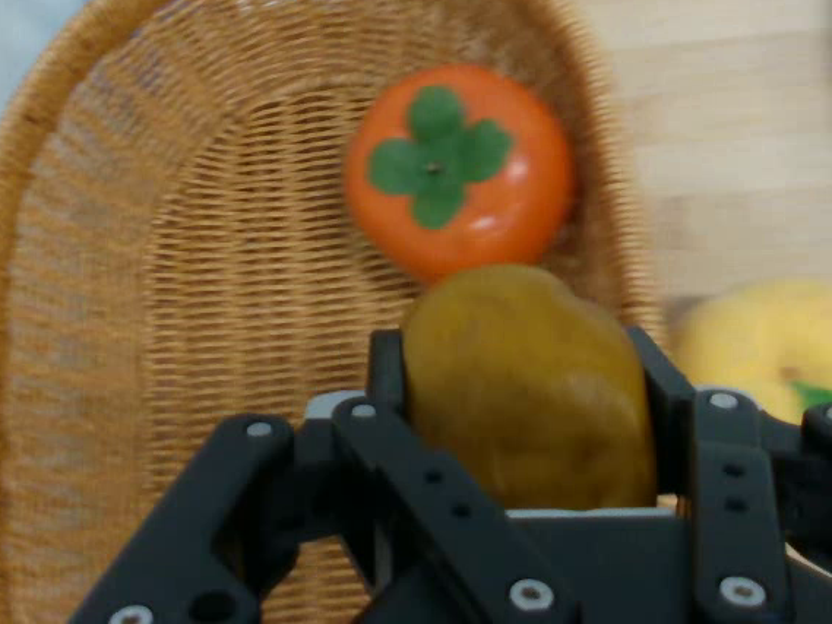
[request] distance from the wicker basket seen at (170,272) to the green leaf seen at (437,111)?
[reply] Around 15.8 centimeters
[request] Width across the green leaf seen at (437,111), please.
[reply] Around 2.0 centimeters
